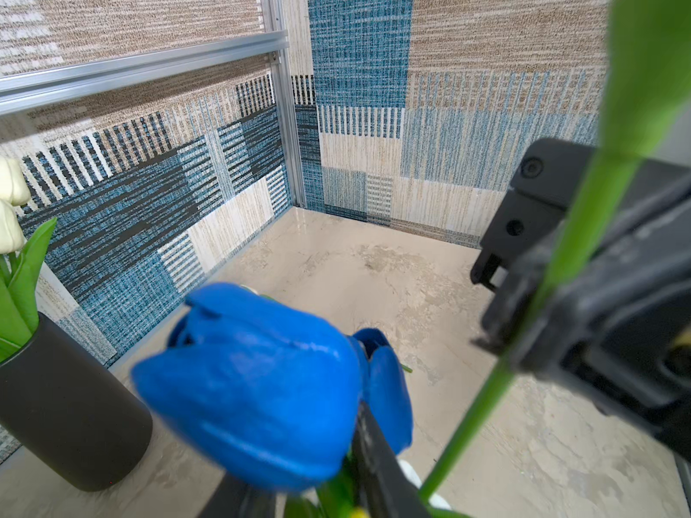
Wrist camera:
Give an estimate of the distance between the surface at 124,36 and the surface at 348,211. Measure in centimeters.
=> I get 58.4 cm.
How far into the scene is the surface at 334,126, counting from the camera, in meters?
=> Estimated at 0.702 m.
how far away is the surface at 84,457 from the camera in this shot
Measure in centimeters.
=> Around 29.0 cm.
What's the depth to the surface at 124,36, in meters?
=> Roughly 0.377 m from the viewpoint.
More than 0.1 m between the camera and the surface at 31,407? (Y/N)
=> Y
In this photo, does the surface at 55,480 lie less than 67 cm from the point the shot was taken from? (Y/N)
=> Y
